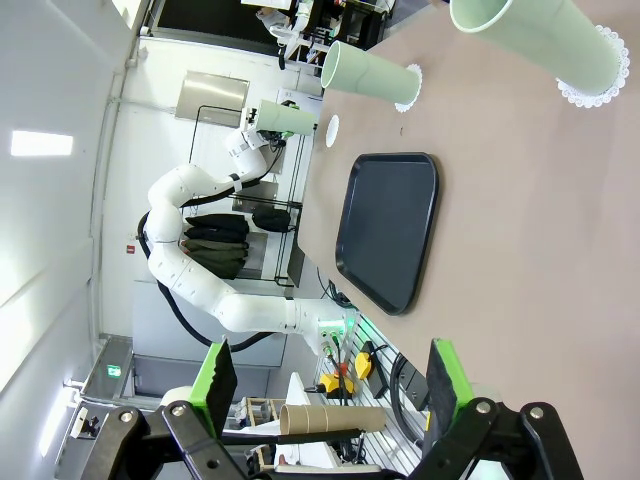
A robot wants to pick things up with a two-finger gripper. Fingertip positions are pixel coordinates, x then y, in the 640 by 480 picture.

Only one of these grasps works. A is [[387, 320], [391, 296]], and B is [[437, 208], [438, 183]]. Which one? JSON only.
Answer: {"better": "A", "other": "too_narrow"}

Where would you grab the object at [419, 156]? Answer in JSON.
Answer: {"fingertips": [[421, 168], [426, 146]]}

